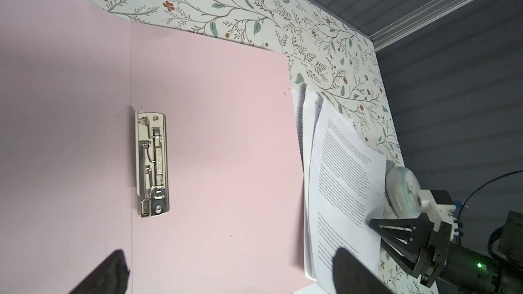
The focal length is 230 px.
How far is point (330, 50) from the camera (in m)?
0.533
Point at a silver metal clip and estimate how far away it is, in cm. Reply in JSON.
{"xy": [150, 122], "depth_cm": 24.4}
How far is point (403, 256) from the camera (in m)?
0.392
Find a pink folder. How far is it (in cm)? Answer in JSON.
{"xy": [28, 76], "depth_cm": 19.8}
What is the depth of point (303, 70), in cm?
44.7
